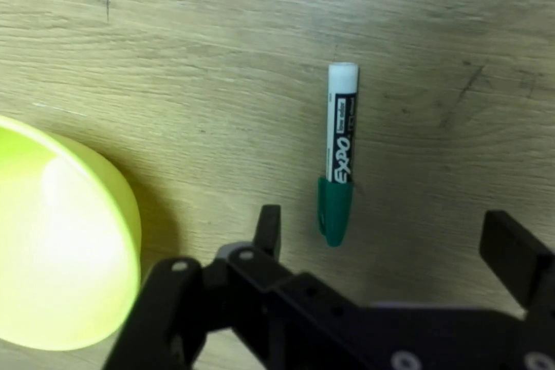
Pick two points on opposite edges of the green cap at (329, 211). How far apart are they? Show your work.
True size ~ 2.3 cm
Endpoints: (318, 211), (349, 212)
Size in the image = sqrt((349 - 318)**2 + (212 - 211)**2) = 31 px
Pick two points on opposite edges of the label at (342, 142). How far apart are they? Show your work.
True size ~ 6.0 cm
Endpoints: (340, 183), (345, 94)
Size in the image = sqrt((345 - 340)**2 + (183 - 94)**2) = 89 px
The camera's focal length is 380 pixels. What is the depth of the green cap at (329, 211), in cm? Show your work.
Depth = focal length * true size / size in the image = 380 * 2.3 / 31 = 28.2 cm
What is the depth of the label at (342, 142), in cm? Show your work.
Depth = focal length * true size / size in the image = 380 * 6.0 / 89 = 25.6 cm
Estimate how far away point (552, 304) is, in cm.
8.8
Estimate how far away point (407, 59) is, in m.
0.234
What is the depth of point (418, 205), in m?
0.271
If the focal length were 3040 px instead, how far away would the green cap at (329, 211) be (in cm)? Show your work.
Depth = focal length * true size / size in the image = 3040 * 2.3 / 31 = 225.5 cm
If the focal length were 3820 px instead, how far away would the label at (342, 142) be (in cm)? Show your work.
Depth = focal length * true size / size in the image = 3820 * 6.0 / 89 = 257.5 cm
